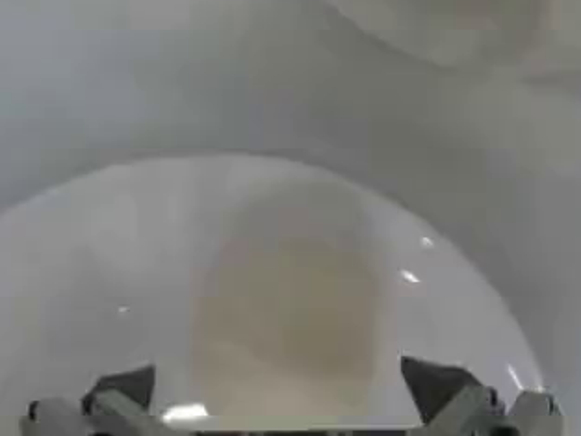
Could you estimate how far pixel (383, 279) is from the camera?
approx. 27.4 centimetres
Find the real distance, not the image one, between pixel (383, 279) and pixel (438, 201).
approx. 5.7 centimetres
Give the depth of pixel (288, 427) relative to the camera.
approx. 27.1 centimetres
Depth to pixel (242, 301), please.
approx. 26.2 centimetres
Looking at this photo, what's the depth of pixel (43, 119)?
approx. 24.8 centimetres
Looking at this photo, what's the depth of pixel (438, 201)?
approx. 30.7 centimetres
